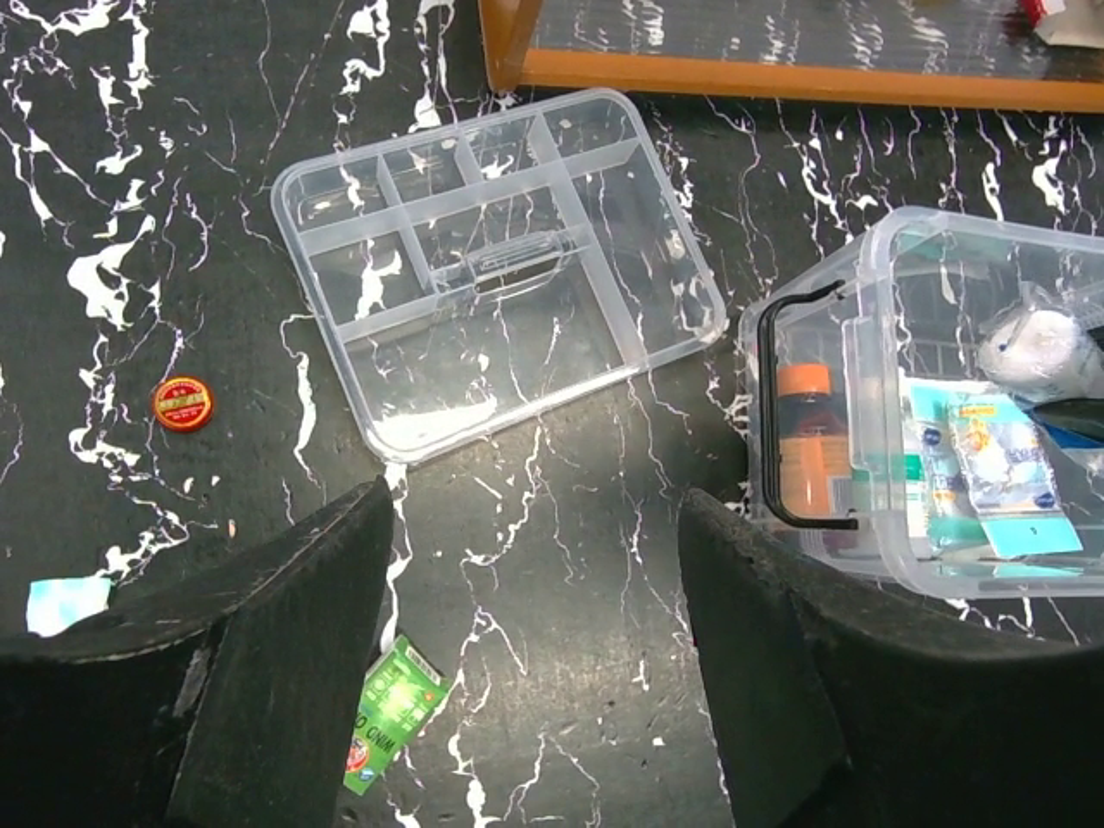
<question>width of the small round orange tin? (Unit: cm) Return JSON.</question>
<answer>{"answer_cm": 2.6}</answer>
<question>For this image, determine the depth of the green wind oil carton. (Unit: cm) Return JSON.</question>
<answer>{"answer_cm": 30.3}</answer>
